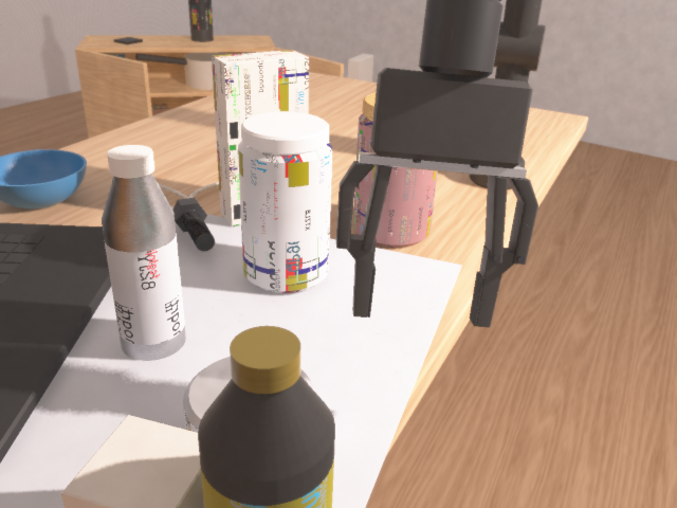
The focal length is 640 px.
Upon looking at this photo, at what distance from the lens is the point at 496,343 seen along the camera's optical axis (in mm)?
1986

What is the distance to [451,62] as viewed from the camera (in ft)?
1.148

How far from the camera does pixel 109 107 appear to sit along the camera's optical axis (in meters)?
2.039

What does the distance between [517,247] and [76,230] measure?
46.0 cm

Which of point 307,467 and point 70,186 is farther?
point 70,186

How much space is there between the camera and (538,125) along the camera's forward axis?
3.544ft

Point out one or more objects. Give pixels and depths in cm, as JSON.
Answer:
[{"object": "bottle", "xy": [267, 430], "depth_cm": 26.7}, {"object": "bolt", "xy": [194, 222], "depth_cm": 65.4}, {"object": "bowl", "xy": [37, 173], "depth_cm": 77.8}]

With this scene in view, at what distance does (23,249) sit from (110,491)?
0.375 meters

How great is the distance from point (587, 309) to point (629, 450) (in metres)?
0.649

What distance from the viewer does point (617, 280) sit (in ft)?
7.705

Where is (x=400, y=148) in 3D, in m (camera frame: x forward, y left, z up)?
(0.369, -0.036, 0.060)

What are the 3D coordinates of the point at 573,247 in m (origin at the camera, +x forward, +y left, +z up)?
(2.573, -0.943, 0.028)

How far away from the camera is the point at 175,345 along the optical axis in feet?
1.647

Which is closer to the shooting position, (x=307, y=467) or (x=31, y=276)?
(x=307, y=467)

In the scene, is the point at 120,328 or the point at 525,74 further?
the point at 525,74

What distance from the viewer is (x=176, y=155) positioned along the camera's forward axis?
896 mm

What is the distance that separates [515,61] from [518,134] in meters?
0.433

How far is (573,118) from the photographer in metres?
1.126
